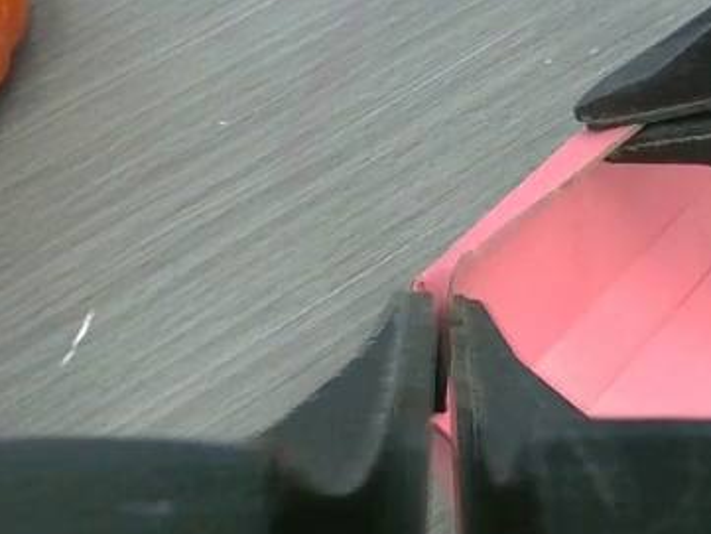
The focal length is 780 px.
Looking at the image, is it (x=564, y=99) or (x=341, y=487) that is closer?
(x=341, y=487)

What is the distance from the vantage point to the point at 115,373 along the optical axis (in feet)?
1.064

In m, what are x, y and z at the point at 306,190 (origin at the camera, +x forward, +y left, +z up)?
(0.341, 0.021, 0.034)

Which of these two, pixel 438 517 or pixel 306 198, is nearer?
pixel 438 517

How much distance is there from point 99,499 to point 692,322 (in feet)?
0.872

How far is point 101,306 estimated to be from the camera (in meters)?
0.339

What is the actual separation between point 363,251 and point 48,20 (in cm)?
22.2

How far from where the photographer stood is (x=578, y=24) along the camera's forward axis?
1.138ft

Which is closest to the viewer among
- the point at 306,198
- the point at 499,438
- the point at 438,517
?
the point at 499,438

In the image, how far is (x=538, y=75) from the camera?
340mm

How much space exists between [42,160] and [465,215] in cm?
20.1

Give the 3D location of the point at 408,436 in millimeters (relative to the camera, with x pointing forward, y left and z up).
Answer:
(84, -6, -18)

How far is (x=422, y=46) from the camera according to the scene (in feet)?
1.181

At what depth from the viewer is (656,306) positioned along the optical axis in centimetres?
26.4

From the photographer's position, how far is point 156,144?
0.368 metres

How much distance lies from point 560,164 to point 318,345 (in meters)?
0.168

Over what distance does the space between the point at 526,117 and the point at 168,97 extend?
17.0 centimetres

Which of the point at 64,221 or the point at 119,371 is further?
the point at 64,221

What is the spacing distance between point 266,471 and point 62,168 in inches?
14.41

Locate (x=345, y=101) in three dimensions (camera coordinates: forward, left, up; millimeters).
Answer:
(356, 4, 76)

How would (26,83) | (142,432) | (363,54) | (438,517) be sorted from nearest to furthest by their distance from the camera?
(438,517)
(142,432)
(363,54)
(26,83)

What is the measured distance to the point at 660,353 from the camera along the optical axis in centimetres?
26.2

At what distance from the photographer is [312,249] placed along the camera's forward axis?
32.8cm
